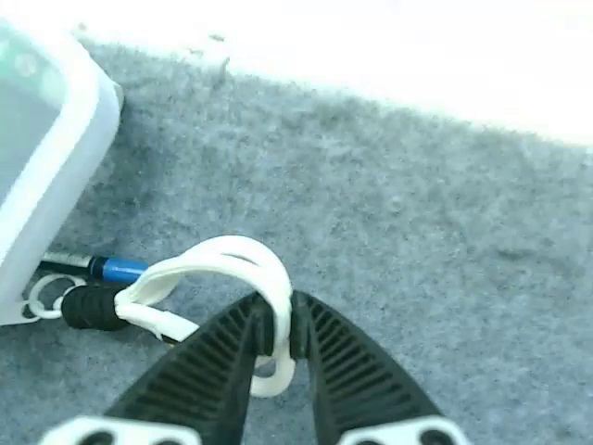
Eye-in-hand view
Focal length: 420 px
The surface at <338, 277> appears at a camera distance of 18cm.
The surface at <537, 232> appears at a camera distance of 18cm.
The surface at <516, 111> appears at a camera distance of 17cm.
The surface at <296, 212> appears at a camera distance of 18cm.
The surface at <519, 346> appears at a camera distance of 19cm.
